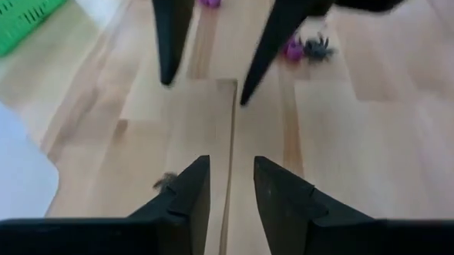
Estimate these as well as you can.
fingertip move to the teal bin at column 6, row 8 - Left 8 in, up 3 in and forward 6 in.
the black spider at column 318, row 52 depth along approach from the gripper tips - 5 in.
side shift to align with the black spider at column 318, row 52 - Right 3 in.
